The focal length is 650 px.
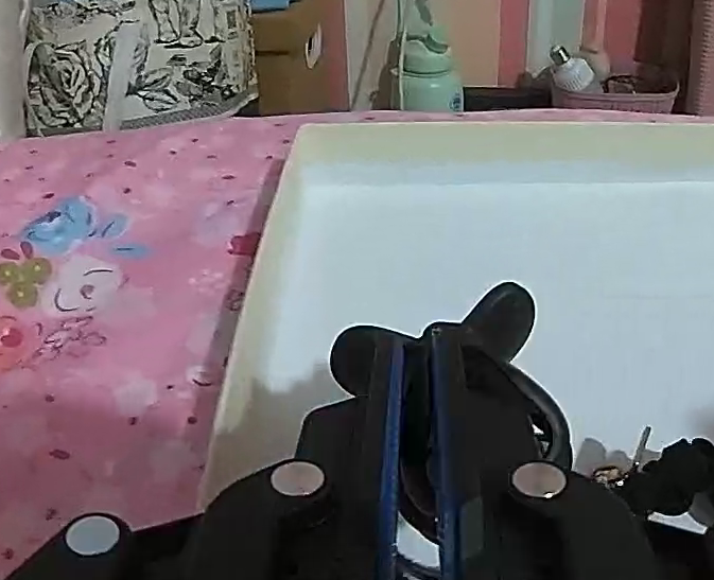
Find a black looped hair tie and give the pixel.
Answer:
[500, 312]

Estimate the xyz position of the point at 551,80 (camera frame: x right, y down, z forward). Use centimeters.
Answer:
(29.3, -31.5, 92.7)

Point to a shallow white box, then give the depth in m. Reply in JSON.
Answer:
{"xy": [627, 138], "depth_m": 0.297}

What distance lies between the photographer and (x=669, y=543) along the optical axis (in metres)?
0.07

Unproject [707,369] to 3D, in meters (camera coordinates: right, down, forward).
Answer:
(0.126, 0.033, 0.214)

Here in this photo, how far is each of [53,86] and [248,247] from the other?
40.3 cm

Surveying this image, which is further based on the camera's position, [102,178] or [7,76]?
[7,76]

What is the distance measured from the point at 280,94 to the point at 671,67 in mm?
635

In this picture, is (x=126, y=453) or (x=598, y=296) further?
(x=598, y=296)

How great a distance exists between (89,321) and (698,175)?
296 millimetres

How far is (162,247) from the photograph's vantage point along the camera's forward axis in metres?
0.29

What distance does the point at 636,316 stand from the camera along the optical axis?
0.24 metres

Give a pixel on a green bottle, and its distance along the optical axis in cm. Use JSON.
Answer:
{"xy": [427, 77], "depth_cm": 93.1}

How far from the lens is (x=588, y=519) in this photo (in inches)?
2.65

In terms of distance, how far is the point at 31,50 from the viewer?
54.2cm

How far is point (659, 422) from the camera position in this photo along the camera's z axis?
0.657ft

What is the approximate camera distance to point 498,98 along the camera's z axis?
3.246 ft

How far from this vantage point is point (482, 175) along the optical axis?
0.31 metres

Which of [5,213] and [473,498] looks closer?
[473,498]

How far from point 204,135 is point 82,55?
0.28m
